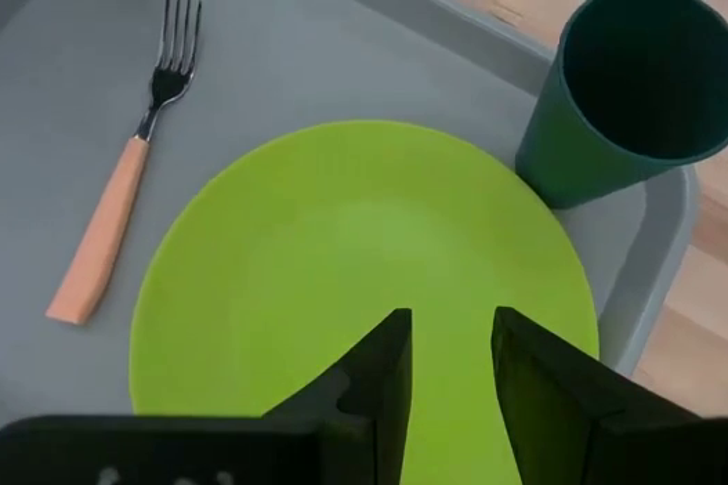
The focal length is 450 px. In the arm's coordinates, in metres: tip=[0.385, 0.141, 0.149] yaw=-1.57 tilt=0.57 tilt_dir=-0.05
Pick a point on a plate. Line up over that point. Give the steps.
Plate: at (350, 263)
Where the gripper would land: (417, 338)
Gap right in the picture ~ -0.039 m
Gap up in the picture ~ 0.041 m
Picture right, in the arm's axes = (cos(yaw), sin(yaw)) = (cos(-1.57), sin(-1.57)) = (0.001, -1.000)
Picture up, in the arm's axes = (-sin(yaw), cos(yaw)) = (1.000, 0.001)
Move = gap right * picture right + gap up * picture up = -0.039 * (0.001, -1.000) + 0.041 * (1.000, 0.001) = (0.041, 0.039) m
Target = tip + move = (0.385, 0.141) + (0.041, 0.039) = (0.426, 0.180) m
Length of the move = sqrt(0.041**2 + 0.039**2) = 0.057 m
Lined up before the move (within 0.02 m)? 0.057 >= 0.02, so no
